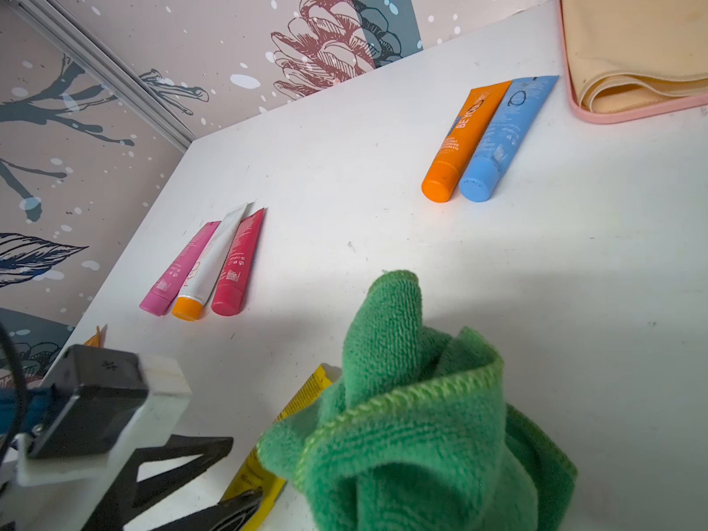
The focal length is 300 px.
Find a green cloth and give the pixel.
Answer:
[413, 437]

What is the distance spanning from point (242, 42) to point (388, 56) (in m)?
0.250

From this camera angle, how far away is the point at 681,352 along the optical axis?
0.451ft

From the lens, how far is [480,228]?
219 mm

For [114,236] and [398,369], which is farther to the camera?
[114,236]

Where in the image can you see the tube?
(303,399)

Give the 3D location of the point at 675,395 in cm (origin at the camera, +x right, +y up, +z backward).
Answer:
(15.9, -6.0, -13.4)

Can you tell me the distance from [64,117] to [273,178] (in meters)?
0.506

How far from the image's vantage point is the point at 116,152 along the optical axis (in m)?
0.668

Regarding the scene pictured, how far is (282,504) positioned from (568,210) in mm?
271

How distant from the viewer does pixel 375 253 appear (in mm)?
261

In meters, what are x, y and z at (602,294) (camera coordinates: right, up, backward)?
(0.147, -0.016, -0.163)

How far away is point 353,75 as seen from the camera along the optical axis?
46.4 cm

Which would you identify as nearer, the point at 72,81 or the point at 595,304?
the point at 595,304

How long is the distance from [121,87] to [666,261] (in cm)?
87.9

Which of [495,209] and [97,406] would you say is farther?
[495,209]

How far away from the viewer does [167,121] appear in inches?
28.05

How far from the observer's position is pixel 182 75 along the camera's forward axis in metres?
0.598

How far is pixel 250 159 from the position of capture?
1.592 ft
